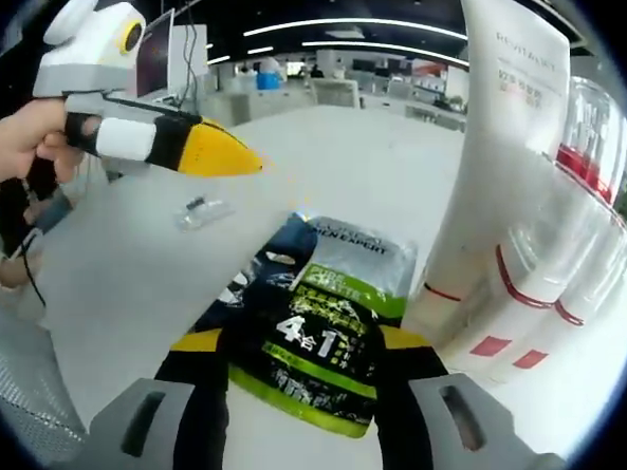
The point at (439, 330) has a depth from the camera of 10 centimeters.
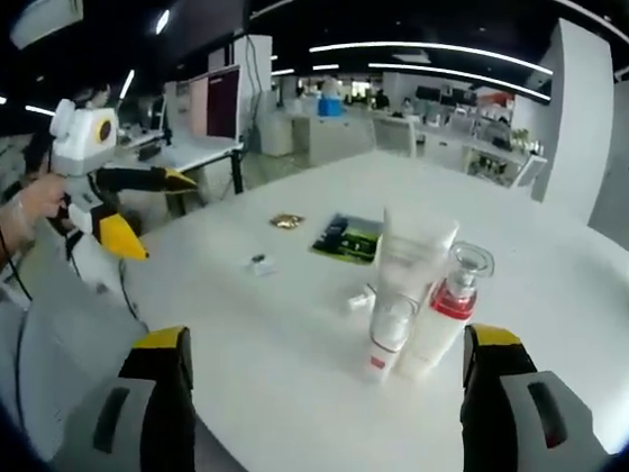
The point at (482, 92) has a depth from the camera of 343 centimeters.
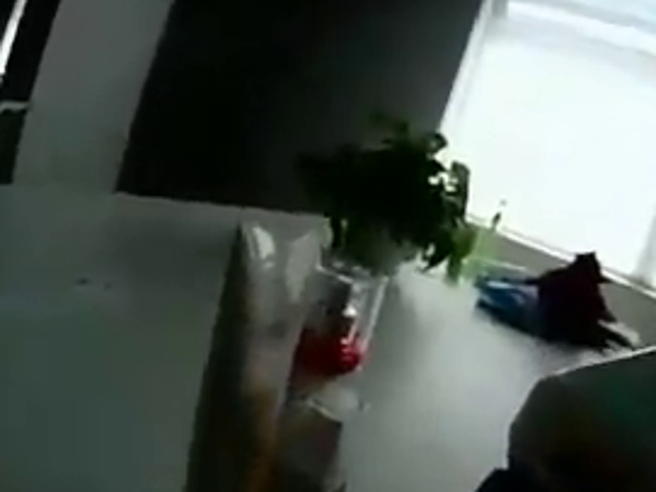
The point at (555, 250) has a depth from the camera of 230 centimeters.
